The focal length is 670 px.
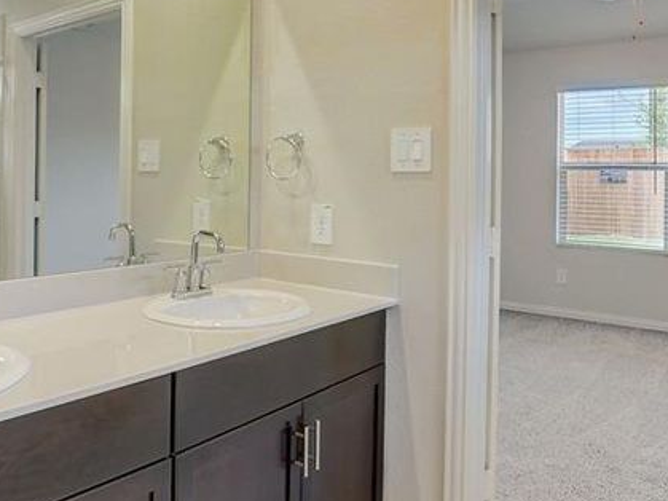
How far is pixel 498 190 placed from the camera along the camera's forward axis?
2.13m

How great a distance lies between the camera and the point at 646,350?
201 inches

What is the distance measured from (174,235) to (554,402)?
2520 millimetres

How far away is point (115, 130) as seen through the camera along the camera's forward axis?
1.96m

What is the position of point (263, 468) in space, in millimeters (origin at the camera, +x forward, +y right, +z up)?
(1659, -178, -508)

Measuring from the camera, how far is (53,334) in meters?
1.52

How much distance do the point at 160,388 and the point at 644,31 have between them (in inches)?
200

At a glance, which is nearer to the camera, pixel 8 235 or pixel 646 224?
pixel 8 235

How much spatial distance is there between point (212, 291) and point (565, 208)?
4568 mm

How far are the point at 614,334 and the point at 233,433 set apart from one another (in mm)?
4588

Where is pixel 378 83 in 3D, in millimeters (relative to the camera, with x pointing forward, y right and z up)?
(2081, 128, 516)

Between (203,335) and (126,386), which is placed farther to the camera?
(203,335)

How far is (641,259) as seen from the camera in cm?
571

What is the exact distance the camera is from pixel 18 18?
1604mm

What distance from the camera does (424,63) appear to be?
199 centimetres

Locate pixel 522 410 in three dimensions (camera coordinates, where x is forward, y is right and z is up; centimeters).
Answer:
(373, 91, -78)

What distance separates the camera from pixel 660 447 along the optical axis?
338 cm

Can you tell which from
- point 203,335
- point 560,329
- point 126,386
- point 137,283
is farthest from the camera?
point 560,329

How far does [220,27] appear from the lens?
222 centimetres

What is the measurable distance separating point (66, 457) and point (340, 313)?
883 mm

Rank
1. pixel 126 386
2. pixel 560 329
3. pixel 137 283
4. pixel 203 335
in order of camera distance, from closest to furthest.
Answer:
pixel 126 386 < pixel 203 335 < pixel 137 283 < pixel 560 329

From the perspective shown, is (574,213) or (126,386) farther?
(574,213)

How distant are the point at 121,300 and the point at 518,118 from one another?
4825 mm
